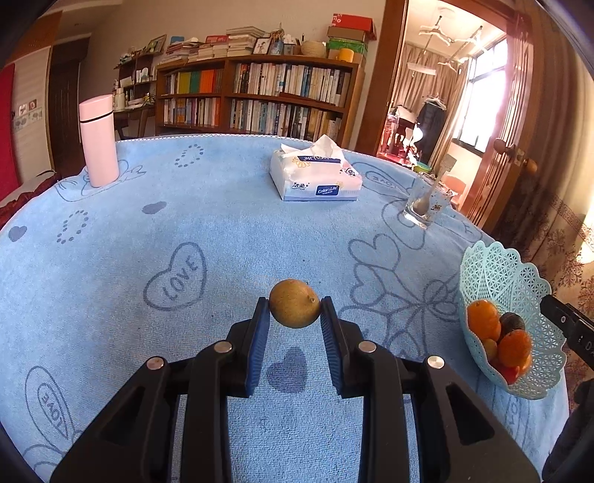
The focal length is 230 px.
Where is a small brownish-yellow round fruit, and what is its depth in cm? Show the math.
Pixel: (294, 303)
Opposite edges: (269, 303), (320, 303)
Apparent span = 320 - 269 = 51 px
Physical span ~ 2.6 cm
Depth = focal length * physical span / apparent span = 230 * 2.6 / 51 = 11.7 cm
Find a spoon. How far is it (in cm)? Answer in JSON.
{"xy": [423, 206], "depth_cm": 32.4}
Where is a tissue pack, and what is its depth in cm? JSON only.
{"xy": [316, 178], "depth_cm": 30.7}
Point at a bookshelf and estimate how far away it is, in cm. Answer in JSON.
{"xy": [259, 100], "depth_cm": 120.0}
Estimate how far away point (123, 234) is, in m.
0.21
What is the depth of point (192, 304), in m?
0.17
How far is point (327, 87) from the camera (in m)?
1.01
